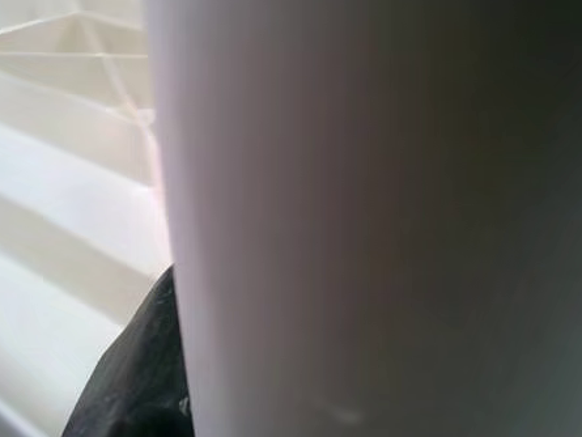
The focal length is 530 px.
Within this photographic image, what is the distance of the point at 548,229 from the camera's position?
4.6cm

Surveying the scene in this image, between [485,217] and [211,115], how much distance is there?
26 mm

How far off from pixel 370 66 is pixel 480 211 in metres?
0.02

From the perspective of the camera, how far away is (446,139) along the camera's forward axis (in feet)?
0.14

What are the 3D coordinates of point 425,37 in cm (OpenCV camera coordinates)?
(1.0, -1.4, 3.9)

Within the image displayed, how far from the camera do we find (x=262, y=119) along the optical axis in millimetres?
45

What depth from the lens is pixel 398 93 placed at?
0.04 m

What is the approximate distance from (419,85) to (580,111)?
0.01 meters

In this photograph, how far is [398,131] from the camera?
0.04 metres

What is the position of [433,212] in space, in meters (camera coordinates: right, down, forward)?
(0.012, -0.001, 0.045)

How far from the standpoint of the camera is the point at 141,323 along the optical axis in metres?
0.07

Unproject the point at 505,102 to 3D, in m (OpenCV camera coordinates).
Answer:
(0.017, -0.009, 0.040)

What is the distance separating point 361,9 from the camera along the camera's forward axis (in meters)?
0.04

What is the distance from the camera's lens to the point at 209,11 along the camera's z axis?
0.04m

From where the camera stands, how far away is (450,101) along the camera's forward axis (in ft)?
0.13

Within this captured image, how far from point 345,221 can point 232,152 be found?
1.2cm
